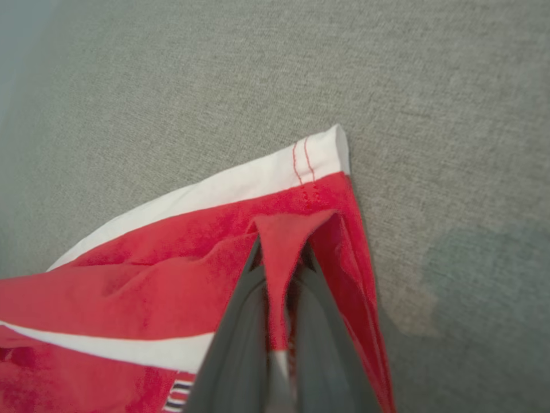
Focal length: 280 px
Camera-to-surface at (409, 236) range in m? Answer: The image puts the surface at (409, 236) at a depth of 0.101 metres.
If I drew a straight line from the surface at (383, 175) to the surface at (490, 136), how long would it be in m? Answer: Between the surface at (383, 175) and the surface at (490, 136), the distance is 0.037 metres.
Judging from the image, how far is the surface at (286, 186) from the surface at (126, 260) in m? Answer: The surface at (286, 186) and the surface at (126, 260) are 0.107 metres apart.
Please compute the straight-line distance between the surface at (137, 256) and the surface at (409, 236). (Unit: m) Answer: The distance from the surface at (137, 256) to the surface at (409, 236) is 0.137 metres.
Give me the range from the camera to the surface at (383, 175). (Unit: m) Answer: In camera coordinates, the surface at (383, 175) has a depth of 0.109 metres.
Which is the closer of the two, the surface at (23, 108) or the surface at (286, 186)? Answer: Between the surface at (23, 108) and the surface at (286, 186), the one more in the foreground is the surface at (286, 186).
i need the depth for the surface at (126, 260)
(Unit: m) Answer: From the lens, the surface at (126, 260) is about 0.162 metres away.
